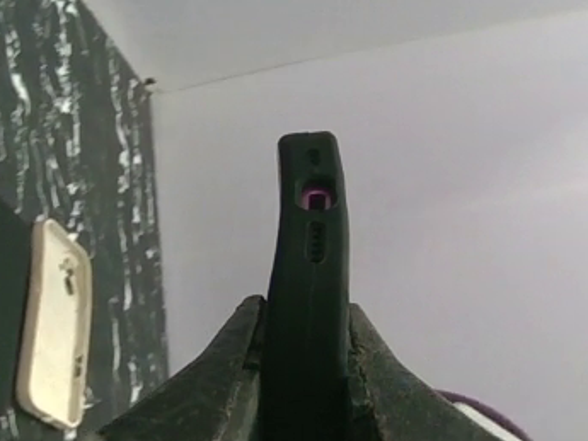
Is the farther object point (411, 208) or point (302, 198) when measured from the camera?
point (411, 208)

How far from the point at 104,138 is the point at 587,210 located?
54.2 centimetres

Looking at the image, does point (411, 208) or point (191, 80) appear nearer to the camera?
point (411, 208)

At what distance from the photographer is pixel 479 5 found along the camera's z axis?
91.0 cm

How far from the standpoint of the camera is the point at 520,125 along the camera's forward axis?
89.3cm

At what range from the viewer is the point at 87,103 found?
732 mm

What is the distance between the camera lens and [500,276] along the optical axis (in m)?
0.833

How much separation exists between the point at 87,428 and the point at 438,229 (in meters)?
0.459

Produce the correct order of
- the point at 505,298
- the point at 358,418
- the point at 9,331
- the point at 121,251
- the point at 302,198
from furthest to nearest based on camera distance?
the point at 505,298 → the point at 121,251 → the point at 9,331 → the point at 302,198 → the point at 358,418

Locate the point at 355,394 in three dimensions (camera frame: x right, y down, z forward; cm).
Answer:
(0.8, 2.3, 9.7)

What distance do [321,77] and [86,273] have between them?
0.463 metres

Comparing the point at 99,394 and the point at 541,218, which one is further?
the point at 541,218

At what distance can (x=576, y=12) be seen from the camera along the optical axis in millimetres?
935

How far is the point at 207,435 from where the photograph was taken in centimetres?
8.2

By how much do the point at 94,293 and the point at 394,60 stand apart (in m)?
0.508

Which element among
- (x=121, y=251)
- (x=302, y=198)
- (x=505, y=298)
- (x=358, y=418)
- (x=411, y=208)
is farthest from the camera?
(x=411, y=208)

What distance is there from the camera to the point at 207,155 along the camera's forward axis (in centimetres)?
95.3

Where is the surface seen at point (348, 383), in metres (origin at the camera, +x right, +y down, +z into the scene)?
(0.008, 0.022, 0.101)

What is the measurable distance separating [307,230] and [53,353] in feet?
1.575

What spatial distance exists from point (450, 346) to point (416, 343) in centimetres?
4.3

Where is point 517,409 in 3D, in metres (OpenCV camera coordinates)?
(0.240, 0.203, 0.779)

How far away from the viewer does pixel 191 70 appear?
3.160 feet

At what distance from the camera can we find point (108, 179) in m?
0.749
